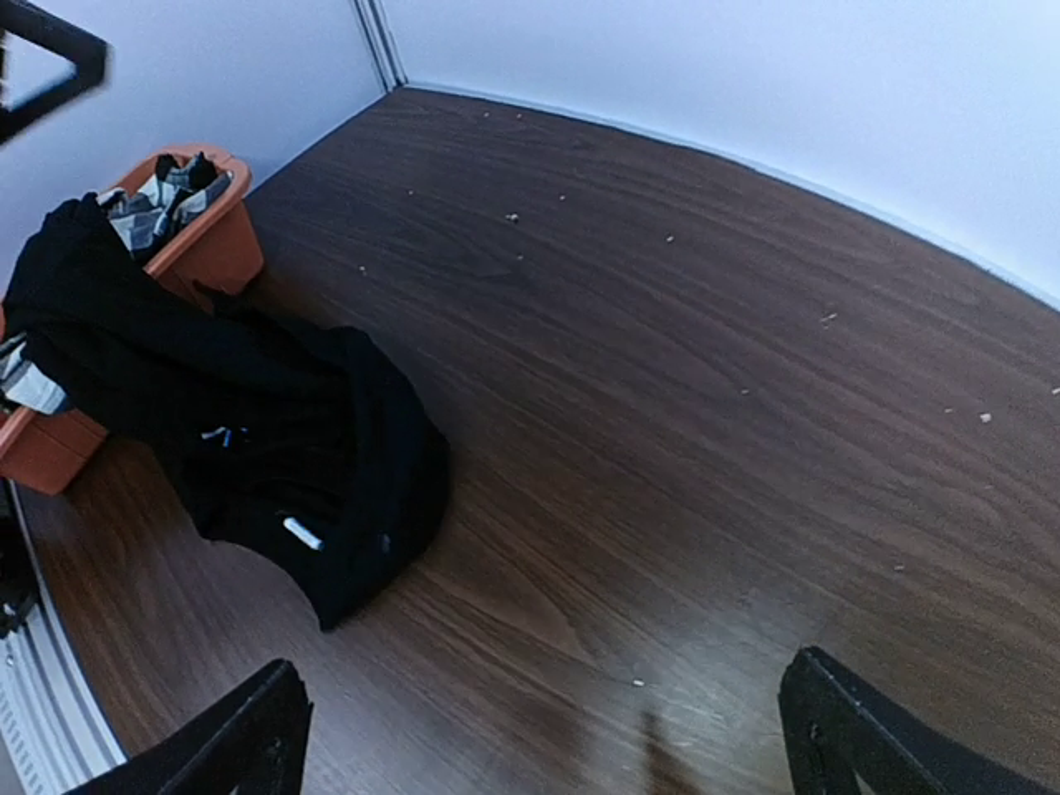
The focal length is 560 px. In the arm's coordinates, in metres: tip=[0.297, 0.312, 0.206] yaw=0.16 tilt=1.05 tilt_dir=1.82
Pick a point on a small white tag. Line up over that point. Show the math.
Small white tag: pixel (302, 532)
Spot straight below the gripper: (612, 727)
Offset right in the image: about -0.186 m
Offset up in the image: about 0.114 m
Image right, in the arm's axes = (cos(yaw), sin(yaw)) = (cos(0.16), sin(0.16)) = (0.987, 0.159)
Image up, in the arm's axes = (-sin(yaw), cos(yaw)) = (-0.159, 0.987)
Move = offset right * image right + offset up * image up = -0.186 * (0.987, 0.159) + 0.114 * (-0.159, 0.987) = (-0.202, 0.083) m
Target = tip + move = (0.297, 0.312) + (-0.202, 0.083) = (0.095, 0.395) m
Length of the move = sqrt((-0.202)^2 + 0.083^2) = 0.218 m
Lined up to begin with (within 0.02 m)? 0.218 >= 0.02, so no
